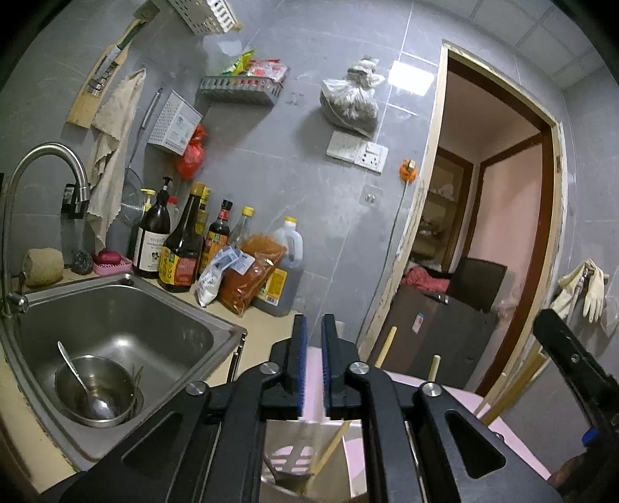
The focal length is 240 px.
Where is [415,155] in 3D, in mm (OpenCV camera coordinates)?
(321, -322, 626)

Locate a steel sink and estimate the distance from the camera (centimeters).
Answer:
(116, 310), 40.4 centimeters

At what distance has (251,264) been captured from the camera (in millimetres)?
556

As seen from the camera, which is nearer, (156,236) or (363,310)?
(156,236)

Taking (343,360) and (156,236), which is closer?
(343,360)

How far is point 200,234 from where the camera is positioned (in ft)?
1.894

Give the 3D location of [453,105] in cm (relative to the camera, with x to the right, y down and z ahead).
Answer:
(116.2, -126.7, 135.4)

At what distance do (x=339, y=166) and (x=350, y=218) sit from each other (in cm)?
15.4

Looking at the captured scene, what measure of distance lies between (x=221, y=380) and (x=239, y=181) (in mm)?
572

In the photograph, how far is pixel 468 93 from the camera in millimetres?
1116

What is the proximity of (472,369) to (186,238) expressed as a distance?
150.3 cm

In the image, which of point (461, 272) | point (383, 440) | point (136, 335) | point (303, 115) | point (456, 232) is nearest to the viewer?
point (383, 440)

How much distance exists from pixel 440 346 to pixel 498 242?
2.742ft

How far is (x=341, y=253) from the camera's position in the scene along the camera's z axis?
26.35 inches

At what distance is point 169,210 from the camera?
21.98 inches

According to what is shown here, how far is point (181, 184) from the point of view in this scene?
670 millimetres

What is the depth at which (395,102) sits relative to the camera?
1.999 feet

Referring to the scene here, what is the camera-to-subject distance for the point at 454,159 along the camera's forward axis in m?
1.720
